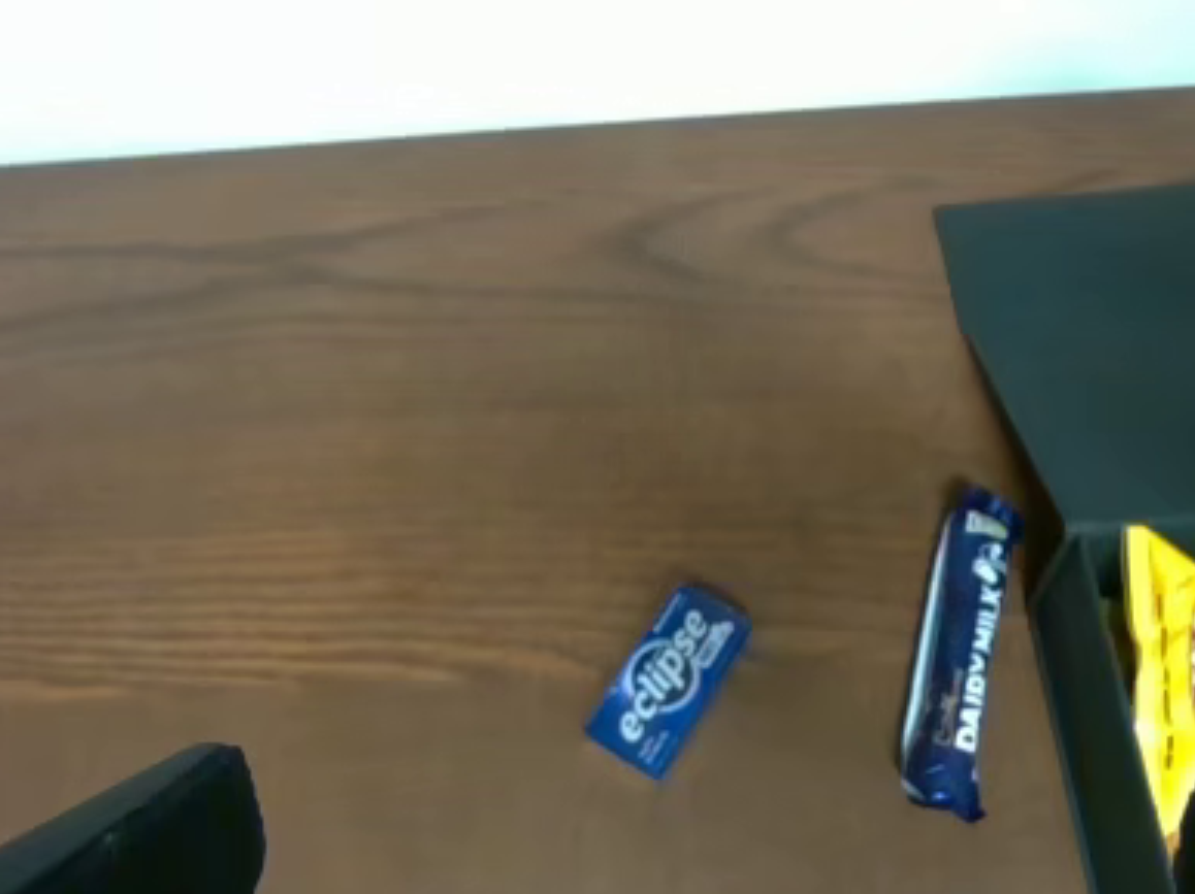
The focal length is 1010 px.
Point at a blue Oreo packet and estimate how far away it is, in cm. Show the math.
Location: (664, 688)
Edges: (621, 755), (722, 599)
Size in the image = sqrt((722 - 621)^2 + (755 - 599)^2) = 186 px
Actual size ≈ 7.8 cm
Distance from the camera = focal length * actual size / size in the image = 1010 * 7.8 / 186 = 42.4 cm
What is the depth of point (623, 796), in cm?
43.0
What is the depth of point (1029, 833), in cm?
41.2
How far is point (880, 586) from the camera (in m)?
0.469
